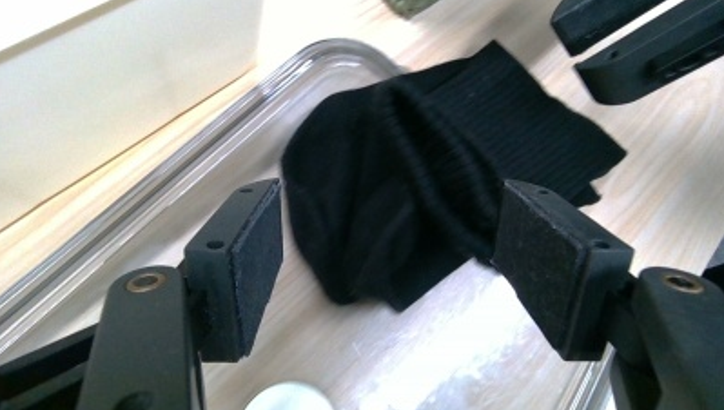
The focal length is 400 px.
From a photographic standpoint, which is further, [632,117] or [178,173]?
[632,117]

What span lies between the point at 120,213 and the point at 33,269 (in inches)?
1.29

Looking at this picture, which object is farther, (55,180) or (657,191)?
(657,191)

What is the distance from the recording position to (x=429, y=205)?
15.4cm

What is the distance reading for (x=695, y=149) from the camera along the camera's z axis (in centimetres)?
23.5

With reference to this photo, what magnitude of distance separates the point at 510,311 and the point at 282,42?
0.163 m

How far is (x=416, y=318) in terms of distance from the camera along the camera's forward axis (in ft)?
0.543

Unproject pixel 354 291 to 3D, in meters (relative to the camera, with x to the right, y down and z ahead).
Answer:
(-0.003, 0.034, 0.157)

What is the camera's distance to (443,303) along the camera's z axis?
0.170 metres

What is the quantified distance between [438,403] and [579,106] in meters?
0.177

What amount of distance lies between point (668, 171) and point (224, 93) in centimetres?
24.5

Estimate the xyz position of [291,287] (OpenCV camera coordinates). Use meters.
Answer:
(-0.028, 0.033, 0.157)

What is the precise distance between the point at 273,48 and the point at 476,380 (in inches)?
6.83

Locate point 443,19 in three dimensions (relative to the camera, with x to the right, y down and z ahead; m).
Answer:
(0.045, -0.101, 0.215)

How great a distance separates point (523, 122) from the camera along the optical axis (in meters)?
0.178

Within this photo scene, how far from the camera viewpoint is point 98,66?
0.106 m

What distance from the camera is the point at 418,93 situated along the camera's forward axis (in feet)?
0.534

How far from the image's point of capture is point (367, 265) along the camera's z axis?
0.501 ft

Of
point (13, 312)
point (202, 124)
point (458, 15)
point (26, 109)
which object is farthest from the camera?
point (458, 15)

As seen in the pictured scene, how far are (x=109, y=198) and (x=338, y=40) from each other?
0.405ft

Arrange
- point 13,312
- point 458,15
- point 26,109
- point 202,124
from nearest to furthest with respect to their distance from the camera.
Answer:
point 26,109, point 13,312, point 202,124, point 458,15

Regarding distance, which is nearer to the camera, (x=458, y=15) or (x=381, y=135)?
(x=381, y=135)

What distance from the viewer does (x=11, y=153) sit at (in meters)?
0.109
